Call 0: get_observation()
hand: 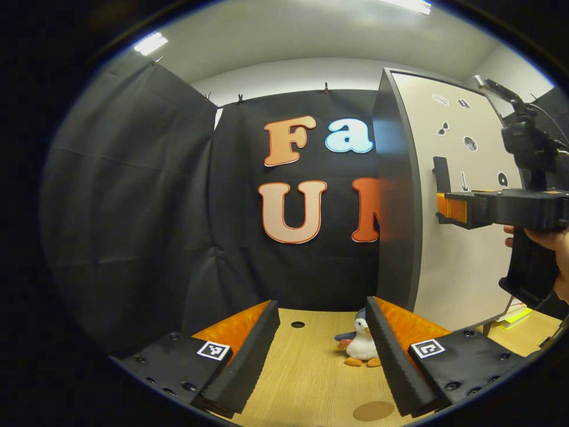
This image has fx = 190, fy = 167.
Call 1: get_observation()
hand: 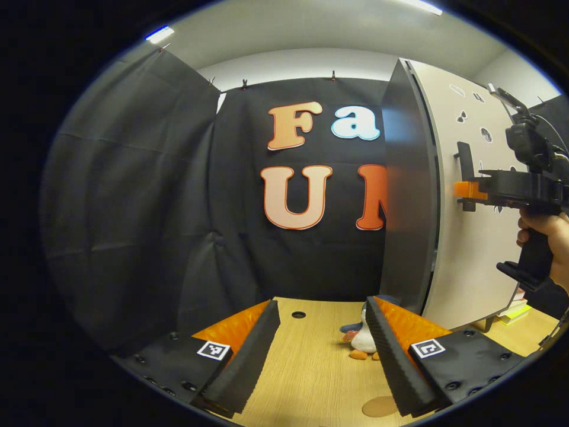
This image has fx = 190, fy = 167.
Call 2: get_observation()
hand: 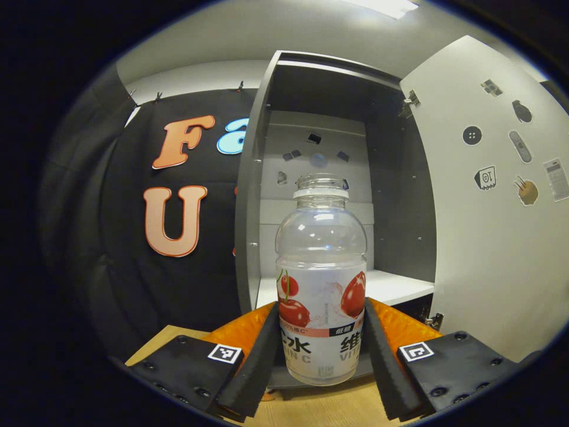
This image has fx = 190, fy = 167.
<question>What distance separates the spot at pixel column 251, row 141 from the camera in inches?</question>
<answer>9.8 in.</answer>
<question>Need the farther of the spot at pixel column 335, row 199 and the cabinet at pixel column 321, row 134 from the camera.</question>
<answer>The cabinet at pixel column 321, row 134.</answer>
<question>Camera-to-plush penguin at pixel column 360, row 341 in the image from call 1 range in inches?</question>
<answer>14.7 in.</answer>
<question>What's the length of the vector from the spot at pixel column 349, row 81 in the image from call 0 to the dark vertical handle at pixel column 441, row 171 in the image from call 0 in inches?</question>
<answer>41.2 in.</answer>
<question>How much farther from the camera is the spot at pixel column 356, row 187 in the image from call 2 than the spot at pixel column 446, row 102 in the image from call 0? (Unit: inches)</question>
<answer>11.3 in.</answer>
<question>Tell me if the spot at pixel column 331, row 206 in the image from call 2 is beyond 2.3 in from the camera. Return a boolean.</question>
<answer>True</answer>
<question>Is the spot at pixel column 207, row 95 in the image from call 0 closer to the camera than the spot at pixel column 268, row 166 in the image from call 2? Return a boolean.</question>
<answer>False</answer>
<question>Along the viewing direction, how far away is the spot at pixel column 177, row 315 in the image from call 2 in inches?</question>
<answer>23.9 in.</answer>
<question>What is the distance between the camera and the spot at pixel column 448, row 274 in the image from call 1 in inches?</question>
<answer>10.3 in.</answer>
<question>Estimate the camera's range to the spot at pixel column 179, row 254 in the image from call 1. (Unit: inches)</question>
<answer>27.3 in.</answer>
